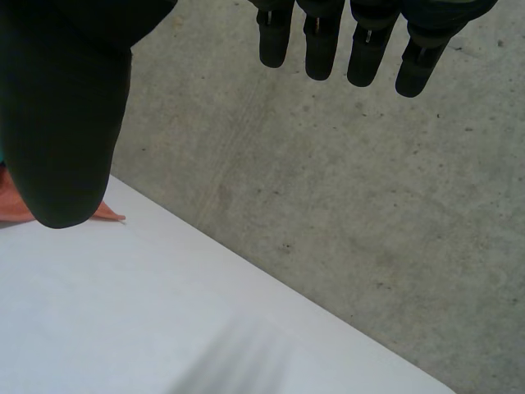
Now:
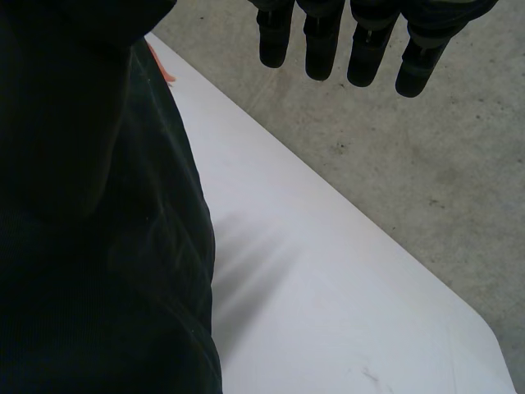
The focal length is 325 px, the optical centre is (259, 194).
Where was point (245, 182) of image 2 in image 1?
[197, 308]
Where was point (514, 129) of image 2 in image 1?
[426, 211]
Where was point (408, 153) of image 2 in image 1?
[347, 243]
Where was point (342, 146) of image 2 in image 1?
[288, 246]
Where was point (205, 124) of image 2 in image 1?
[153, 253]
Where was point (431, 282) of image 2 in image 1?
[397, 366]
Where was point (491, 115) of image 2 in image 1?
[405, 202]
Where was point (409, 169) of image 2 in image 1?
[351, 258]
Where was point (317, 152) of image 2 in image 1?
[266, 255]
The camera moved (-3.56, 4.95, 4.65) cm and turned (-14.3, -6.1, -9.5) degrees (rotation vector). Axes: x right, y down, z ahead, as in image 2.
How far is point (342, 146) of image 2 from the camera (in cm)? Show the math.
Same point in image 1: (288, 246)
Lens distortion: small
Corrected for the turn = (288, 246) rotated by (14.3, 6.1, 9.5) degrees = (321, 172)
Shift in y = 172 − 146 = 26 px
Pixels from centre = 172 − 194 = -22 px
Depth = (focal length × move down − pixels from centre × move ahead) / shift = (325 × 4.95 − (-22) × 4.65) / 26 = (1608.75 − (-102.3)) / 26 = 1711.05 / 26 = 65.8 cm
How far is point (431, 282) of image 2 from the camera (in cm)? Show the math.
Same point in image 1: (397, 366)
Lens distortion: small
Corrected for the turn = (397, 366) rotated by (14.3, 6.1, 9.5) degrees = (400, 299)
Shift in x = 400 − 431 = -31 px
Pixels from centre = 400 − 259 = 141 px
Depth = (focal length × move right − pixels from centre × move ahead) / shift = (325 × (-3.56) − 141 × 4.65) / (-31) = (-1157 − 655.65) / (-31) = -1812.65 / (-31) = 58.5 cm
